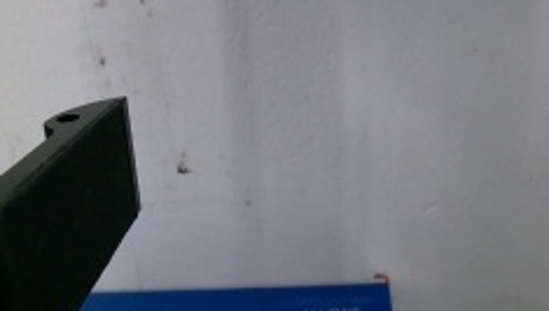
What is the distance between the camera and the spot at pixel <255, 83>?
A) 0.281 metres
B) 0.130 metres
A

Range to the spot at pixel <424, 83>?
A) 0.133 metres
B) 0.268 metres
B

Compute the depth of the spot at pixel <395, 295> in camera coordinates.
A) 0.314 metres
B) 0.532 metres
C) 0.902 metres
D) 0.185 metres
A

